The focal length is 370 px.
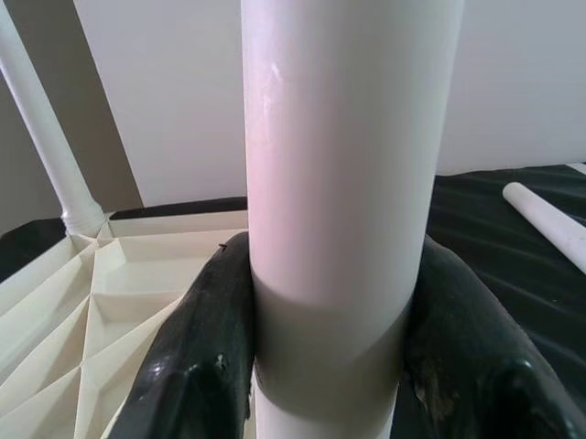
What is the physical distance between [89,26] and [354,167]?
63.4 cm

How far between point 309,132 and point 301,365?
0.143ft

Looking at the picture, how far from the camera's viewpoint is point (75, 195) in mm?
455

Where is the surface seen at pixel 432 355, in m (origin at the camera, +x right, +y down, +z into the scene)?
(0.024, 0.024, 0.063)

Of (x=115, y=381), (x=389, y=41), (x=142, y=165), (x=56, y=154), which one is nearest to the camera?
(x=389, y=41)

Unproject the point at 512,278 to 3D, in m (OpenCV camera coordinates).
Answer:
(0.228, 0.066, 0.380)

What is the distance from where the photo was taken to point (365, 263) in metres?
0.061

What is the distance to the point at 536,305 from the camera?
33.8cm

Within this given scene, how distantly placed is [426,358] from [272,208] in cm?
3.8

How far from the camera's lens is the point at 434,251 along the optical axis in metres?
0.074

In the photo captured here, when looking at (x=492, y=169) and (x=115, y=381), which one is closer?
(x=115, y=381)

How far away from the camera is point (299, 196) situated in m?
0.061

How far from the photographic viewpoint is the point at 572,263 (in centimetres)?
37.1

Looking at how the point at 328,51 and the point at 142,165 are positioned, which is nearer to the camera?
the point at 328,51

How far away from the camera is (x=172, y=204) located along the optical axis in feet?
2.071

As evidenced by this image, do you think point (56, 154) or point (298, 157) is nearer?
point (298, 157)

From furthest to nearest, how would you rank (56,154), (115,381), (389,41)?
1. (56,154)
2. (115,381)
3. (389,41)

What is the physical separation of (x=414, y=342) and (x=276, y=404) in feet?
0.108

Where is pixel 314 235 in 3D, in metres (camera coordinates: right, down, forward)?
(0.004, 0.003, 0.061)

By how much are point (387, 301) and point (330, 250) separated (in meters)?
0.015

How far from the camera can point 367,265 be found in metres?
0.062

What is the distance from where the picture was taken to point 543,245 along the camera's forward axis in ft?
1.357
